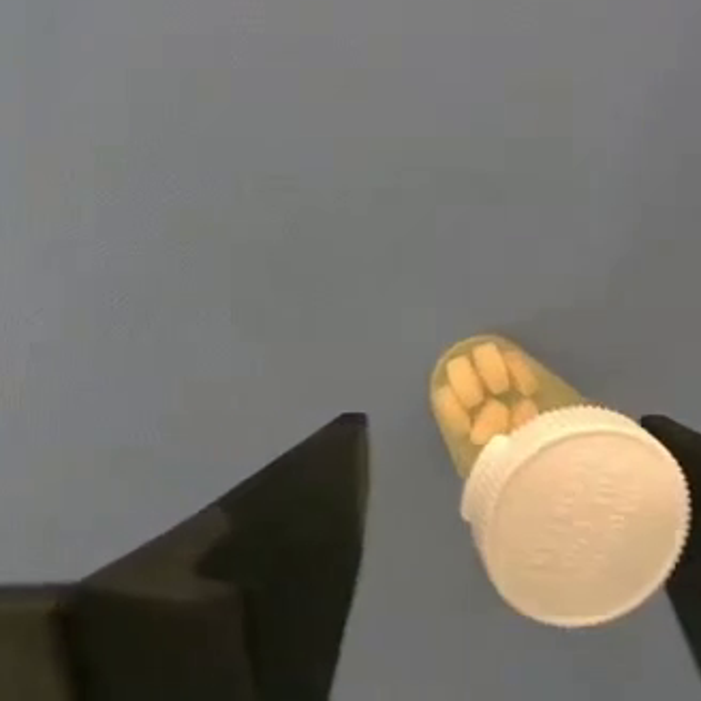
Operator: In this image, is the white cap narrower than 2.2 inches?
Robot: yes
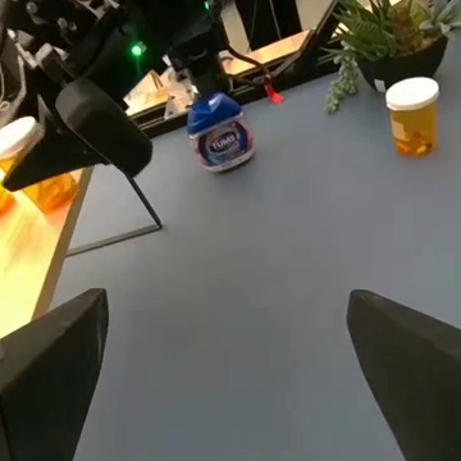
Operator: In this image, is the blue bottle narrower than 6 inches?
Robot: yes
